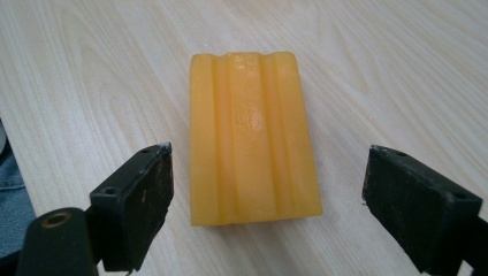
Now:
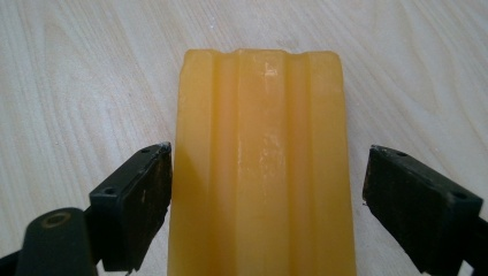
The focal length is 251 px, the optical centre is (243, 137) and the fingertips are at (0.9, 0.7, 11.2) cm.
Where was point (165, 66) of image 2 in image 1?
[174, 73]
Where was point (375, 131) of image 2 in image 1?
[328, 108]
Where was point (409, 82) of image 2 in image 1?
[347, 74]
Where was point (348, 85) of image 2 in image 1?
[305, 78]
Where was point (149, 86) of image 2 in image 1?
[164, 90]
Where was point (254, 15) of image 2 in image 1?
[236, 36]
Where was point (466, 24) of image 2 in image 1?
[380, 37]
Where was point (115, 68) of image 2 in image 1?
[137, 77]
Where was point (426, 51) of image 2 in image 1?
[356, 54]
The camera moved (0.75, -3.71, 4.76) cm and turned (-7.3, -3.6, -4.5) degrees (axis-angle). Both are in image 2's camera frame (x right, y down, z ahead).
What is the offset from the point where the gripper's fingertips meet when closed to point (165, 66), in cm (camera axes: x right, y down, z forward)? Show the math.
In image 1: (174, 73)
Lens distortion: small
With the camera's turn undone = (174, 73) rotated by (7.3, 3.6, 4.5) degrees = (195, 34)
Shift in y = 34 − 66 = -32 px
Pixels from centre = 34 − 137 = -103 px
Depth = (focal length × move down − pixels from centre × move ahead) / shift = (251 × (-3.71) − (-103) × 4.76) / (-32) = (-931.21 − (-490.28)) / (-32) = -440.93 / (-32) = 13.8 cm
Right of the camera = (x − centre x) × depth / focal length = (165 − 243) × 13.8 / 251 = -4.3 cm
Down from the camera = (y − centre y) × depth / focal length = (66 − 137) × 13.8 / 251 = -3.9 cm
From the fingertips = (right, down, depth) − fingertips = (-4.3, -3.9, 13.8) − (0.9, 0.7, 11.2) = (-5.2, -4.6, 2.6) cm
Is that point where the fingertips would close? no
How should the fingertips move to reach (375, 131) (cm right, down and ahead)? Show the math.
In image 1: (328, 108)
Lens distortion: small
With the camera's turn undone = (328, 108) rotated by (7.3, 3.6, 4.5) degrees = (352, 82)
Shift in y = 82 − 131 = -49 px
Pixels from centre = 82 − 137 = -55 px
Depth = (focal length × move down − pixels from centre × move ahead) / shift = (251 × (-3.71) − (-55) × 4.76) / (-49) = (-931.21 − (-261.8)) / (-49) = -669.41 / (-49) = 13.7 cm
Right of the camera = (x − centre x) × depth / focal length = (375 − 243) × 13.7 / 251 = 7.2 cm
Down from the camera = (y − centre y) × depth / focal length = (131 − 137) × 13.7 / 251 = -0.3 cm
From the fingertips = (right, down, depth) − fingertips = (7.2, -0.3, 13.7) − (0.9, 0.7, 11.2) = (6.3, -1.0, 2.5) cm
Is that point where the fingertips would close? no
